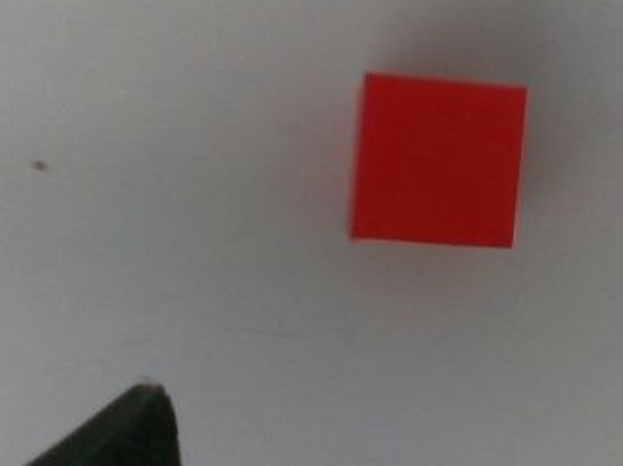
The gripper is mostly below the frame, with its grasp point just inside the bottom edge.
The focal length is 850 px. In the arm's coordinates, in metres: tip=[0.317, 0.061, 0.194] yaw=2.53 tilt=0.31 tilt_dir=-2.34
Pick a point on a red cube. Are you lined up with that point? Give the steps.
Red cube: pixel (437, 159)
Spot straight below the gripper: (383, 292)
Gap right in the picture ~ 0.013 m
Gap up in the picture ~ 0.046 m
Picture right, in the arm's axes = (cos(yaw), sin(yaw)) = (cos(2.53), sin(2.53)) = (-0.819, 0.574)
Picture up, in the arm's axes = (-sin(yaw), cos(yaw)) = (-0.574, -0.819)
Move = gap right * picture right + gap up * picture up = 0.013 * (-0.819, 0.574) + 0.046 * (-0.574, -0.819) = (-0.037, -0.030) m
Target = tip + move = (0.317, 0.061) + (-0.037, -0.030) = (0.280, 0.031) m
Length of the move = sqrt((-0.037)**2 + (-0.030)**2) = 0.048 m
Lined up (within 0.02 m)? 0.048 >= 0.02, so no
